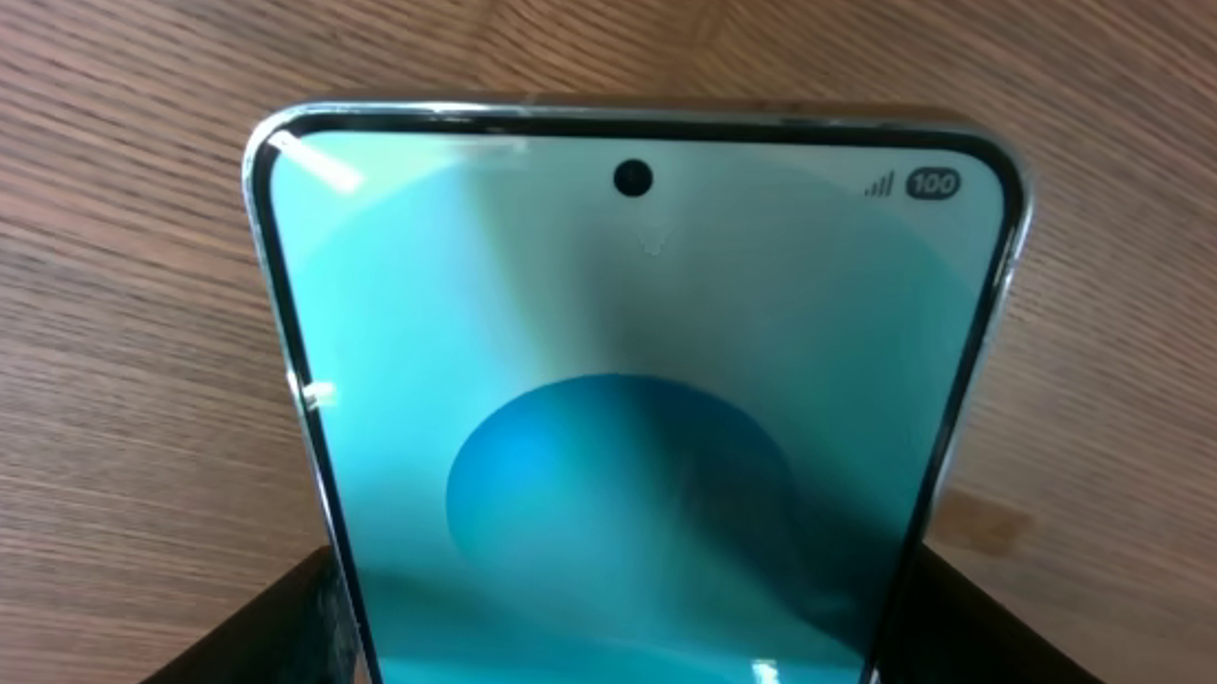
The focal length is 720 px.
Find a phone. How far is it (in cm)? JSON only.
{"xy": [634, 311], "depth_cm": 6.6}
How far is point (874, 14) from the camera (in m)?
0.138
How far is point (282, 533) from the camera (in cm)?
16.0
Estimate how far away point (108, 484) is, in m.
0.147
